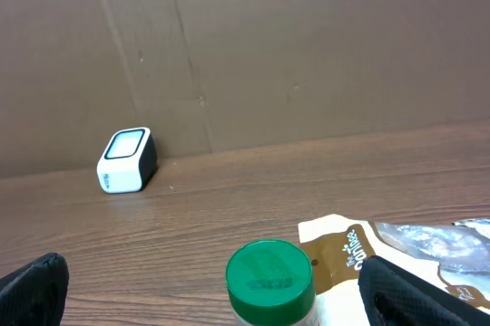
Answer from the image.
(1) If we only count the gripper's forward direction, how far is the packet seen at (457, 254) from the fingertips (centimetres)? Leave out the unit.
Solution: 12.8
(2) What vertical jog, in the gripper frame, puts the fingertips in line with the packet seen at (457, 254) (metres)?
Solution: down 0.109
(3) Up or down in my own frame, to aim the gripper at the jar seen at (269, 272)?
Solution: down
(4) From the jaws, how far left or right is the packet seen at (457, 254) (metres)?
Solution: right 0.206
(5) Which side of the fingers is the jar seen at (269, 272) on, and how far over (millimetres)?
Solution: right 36
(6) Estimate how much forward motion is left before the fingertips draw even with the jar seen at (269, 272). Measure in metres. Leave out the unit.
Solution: 0.094
